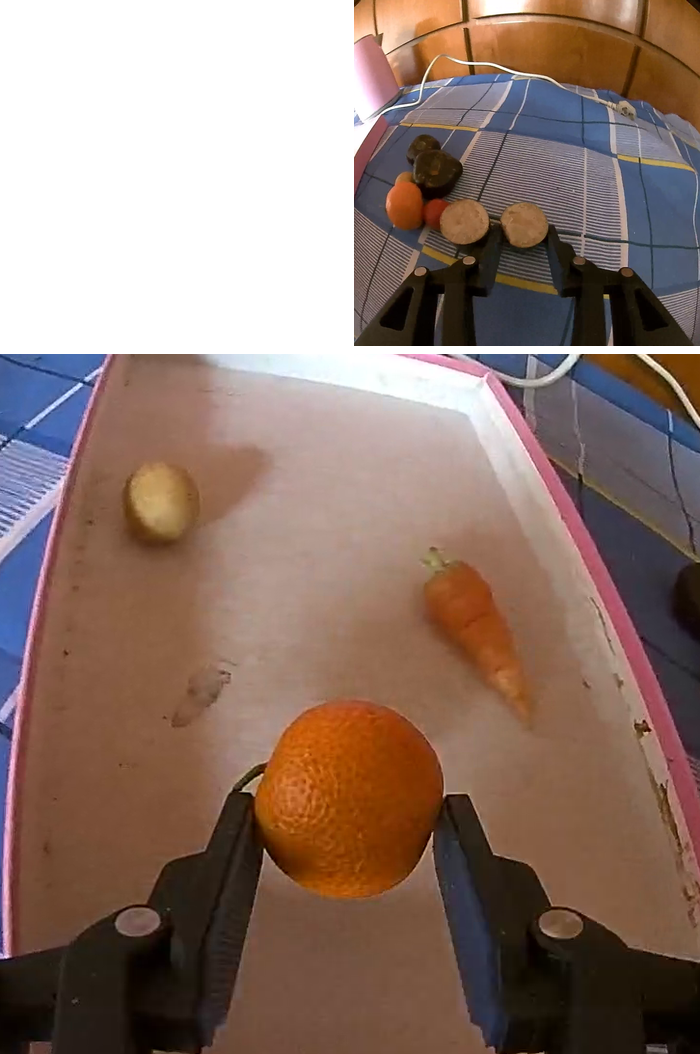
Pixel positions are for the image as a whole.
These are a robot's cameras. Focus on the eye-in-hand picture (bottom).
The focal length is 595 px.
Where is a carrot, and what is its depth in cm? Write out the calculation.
Location: (477, 627)
Edges: (452, 647), (507, 620)
Apparent span = sqrt((507 - 452)**2 + (647 - 620)**2) = 61 px
Physical span ~ 2.0 cm
Depth = focal length * physical span / apparent span = 595 * 2.0 / 61 = 19.5 cm
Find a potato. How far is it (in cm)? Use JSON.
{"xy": [162, 501], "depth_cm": 17.1}
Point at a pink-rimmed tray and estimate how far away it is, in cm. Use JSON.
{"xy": [561, 501], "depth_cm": 22.9}
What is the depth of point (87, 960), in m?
0.06
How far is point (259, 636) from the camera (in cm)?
17.7
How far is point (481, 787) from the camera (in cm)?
17.1
